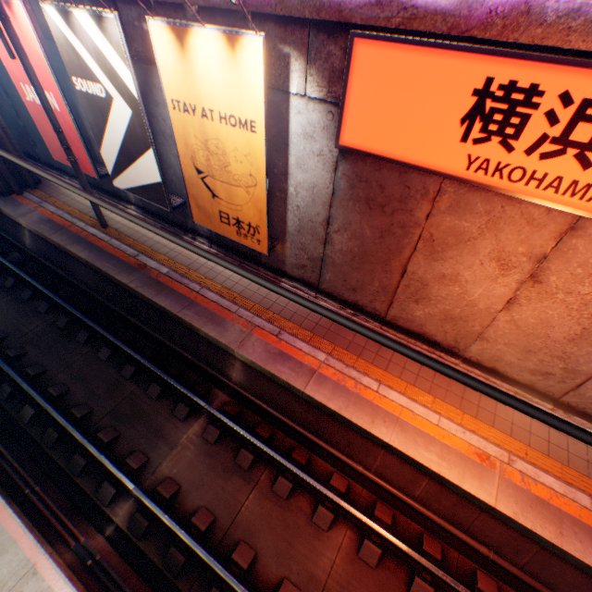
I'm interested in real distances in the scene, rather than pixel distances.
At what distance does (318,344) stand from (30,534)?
6.15m

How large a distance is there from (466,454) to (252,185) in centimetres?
715

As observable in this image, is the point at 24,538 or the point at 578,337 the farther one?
the point at 578,337

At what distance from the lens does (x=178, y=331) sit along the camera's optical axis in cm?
848

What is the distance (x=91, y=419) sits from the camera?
7180mm

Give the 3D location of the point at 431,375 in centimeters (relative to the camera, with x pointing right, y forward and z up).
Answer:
(324, 708, -189)

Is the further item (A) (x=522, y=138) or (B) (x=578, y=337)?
(B) (x=578, y=337)

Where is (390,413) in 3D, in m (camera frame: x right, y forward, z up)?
(2.05, 6.39, -2.55)

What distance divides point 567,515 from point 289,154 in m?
8.65

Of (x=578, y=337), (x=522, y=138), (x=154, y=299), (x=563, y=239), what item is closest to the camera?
(x=522, y=138)

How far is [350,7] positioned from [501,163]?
3.14m

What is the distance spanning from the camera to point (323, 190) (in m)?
6.48

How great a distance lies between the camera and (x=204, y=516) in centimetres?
592

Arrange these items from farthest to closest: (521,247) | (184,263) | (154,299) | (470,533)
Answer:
(184,263)
(154,299)
(470,533)
(521,247)

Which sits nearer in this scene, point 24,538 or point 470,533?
point 24,538

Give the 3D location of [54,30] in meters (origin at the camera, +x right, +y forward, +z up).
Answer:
(-5.71, 6.98, 6.25)

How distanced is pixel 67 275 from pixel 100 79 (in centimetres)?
624

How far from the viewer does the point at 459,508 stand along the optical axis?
231 inches

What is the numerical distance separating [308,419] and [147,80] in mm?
9108

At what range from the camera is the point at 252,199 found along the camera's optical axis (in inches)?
270

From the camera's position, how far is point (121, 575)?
5.18 meters

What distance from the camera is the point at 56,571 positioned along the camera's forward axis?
4.47 m

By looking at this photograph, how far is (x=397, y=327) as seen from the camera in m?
7.79
